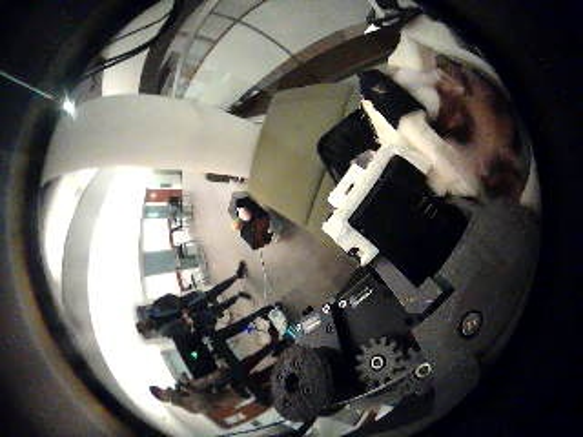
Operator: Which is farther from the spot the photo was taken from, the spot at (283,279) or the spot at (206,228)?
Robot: the spot at (206,228)
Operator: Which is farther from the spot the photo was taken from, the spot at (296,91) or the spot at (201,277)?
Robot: the spot at (201,277)
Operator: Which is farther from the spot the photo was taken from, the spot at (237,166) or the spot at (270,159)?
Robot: the spot at (237,166)
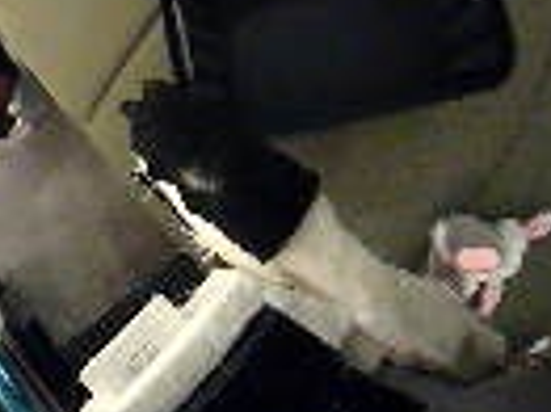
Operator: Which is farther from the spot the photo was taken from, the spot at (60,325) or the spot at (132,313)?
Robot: the spot at (60,325)
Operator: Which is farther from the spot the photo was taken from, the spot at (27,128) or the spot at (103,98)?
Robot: the spot at (27,128)
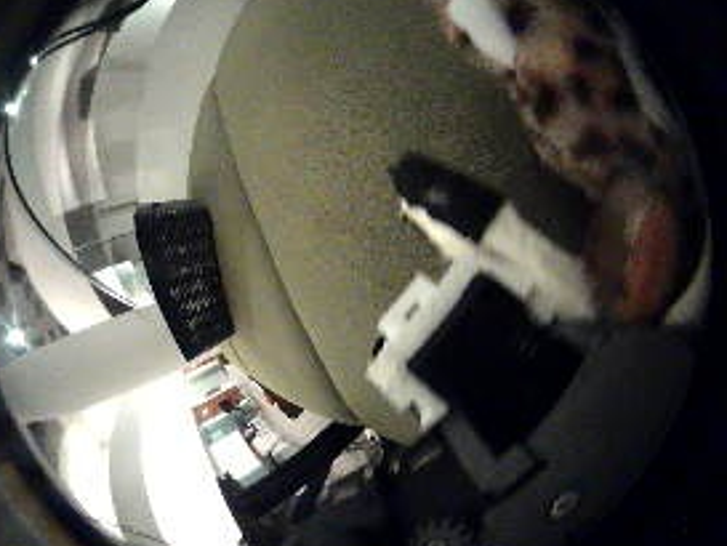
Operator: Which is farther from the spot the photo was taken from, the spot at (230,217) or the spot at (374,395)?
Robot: the spot at (230,217)
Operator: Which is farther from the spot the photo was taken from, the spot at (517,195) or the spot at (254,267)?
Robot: the spot at (254,267)
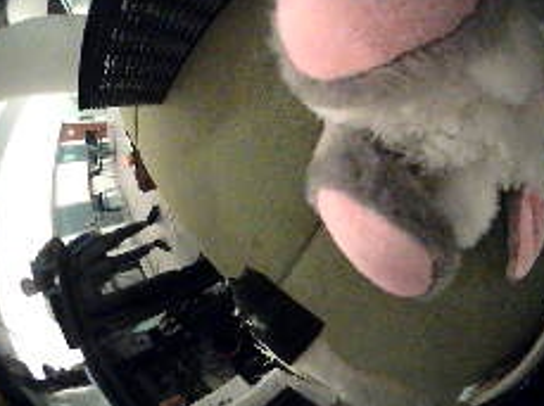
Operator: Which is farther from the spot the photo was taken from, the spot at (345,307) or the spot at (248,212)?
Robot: the spot at (248,212)
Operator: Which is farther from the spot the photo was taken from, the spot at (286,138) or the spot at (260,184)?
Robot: the spot at (260,184)
